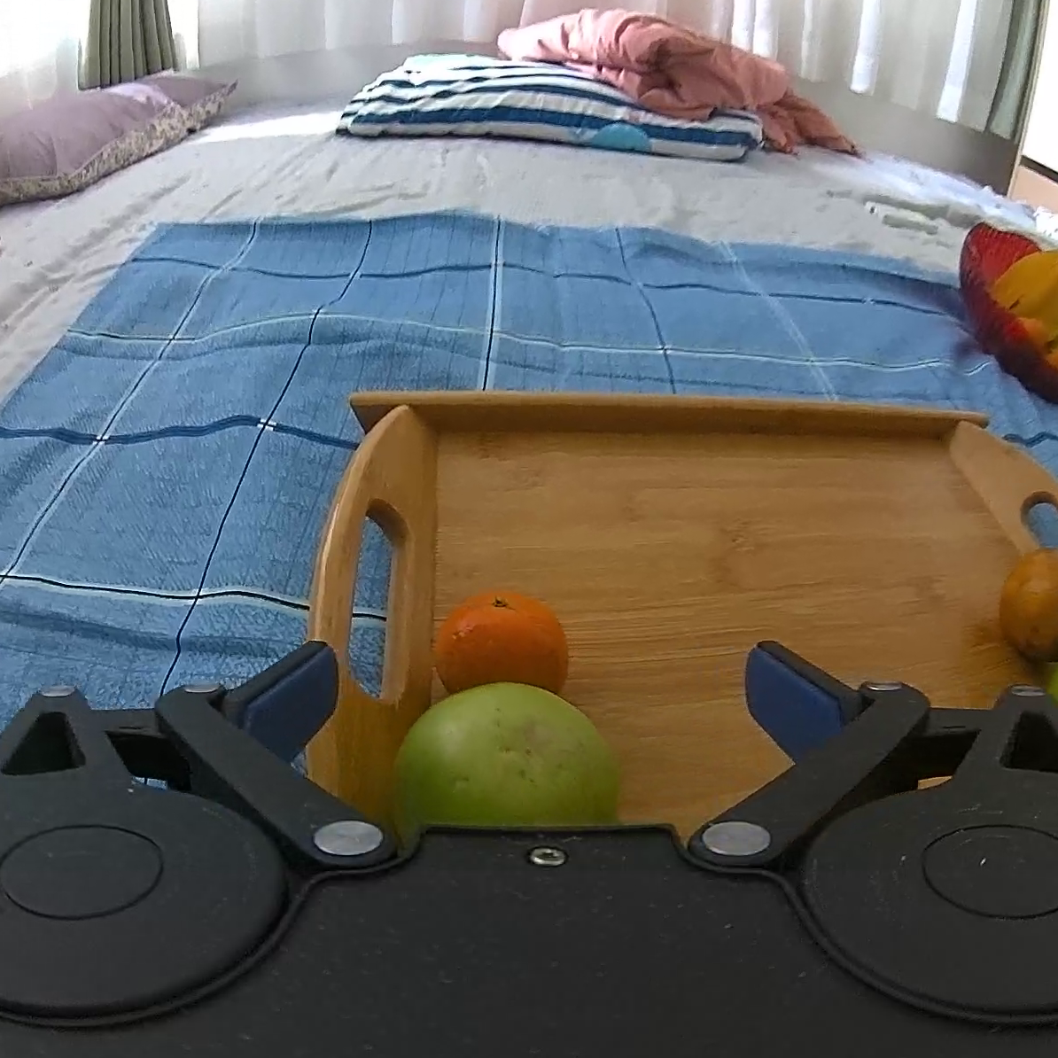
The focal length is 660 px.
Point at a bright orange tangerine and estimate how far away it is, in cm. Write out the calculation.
Pixel: (501, 642)
Endpoints: (434, 643), (566, 643)
Apparent span = 566 - 434 = 132 px
Actual span ≈ 4.0 cm
Distance = focal length × actual span / apparent span = 660 × 4.0 / 132 = 20.0 cm
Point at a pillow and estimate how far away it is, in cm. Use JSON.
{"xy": [541, 111], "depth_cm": 92.7}
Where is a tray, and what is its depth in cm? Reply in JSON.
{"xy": [692, 496], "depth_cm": 29.8}
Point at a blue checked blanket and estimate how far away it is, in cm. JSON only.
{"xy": [196, 425], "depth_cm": 31.2}
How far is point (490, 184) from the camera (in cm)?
72.4
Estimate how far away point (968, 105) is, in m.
1.325
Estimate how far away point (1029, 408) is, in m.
0.404
